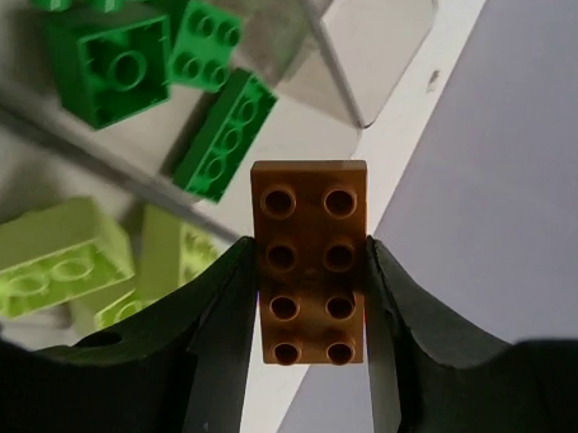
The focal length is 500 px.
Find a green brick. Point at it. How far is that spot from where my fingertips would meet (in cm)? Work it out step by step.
Where the fingertips would meet: at (310, 247), depth: about 14.9 cm
Green brick: at (236, 117), depth: about 24.0 cm
Forward = object depth - fingertip depth = 24.0 - 14.9 = 9.1 cm
Right of the fingertips: about -3.9 cm
Down from the fingertips: about -5.2 cm
Total distance = sqrt(forward^2 + right^2 + down^2) = sqrt(9.1^2 + (-3.9)^2 + (-5.2)^2) = 11.2 cm
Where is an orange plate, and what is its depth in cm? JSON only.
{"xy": [310, 212], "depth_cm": 13.5}
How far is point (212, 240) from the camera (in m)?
0.240
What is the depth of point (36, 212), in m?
0.171
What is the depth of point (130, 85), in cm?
16.2
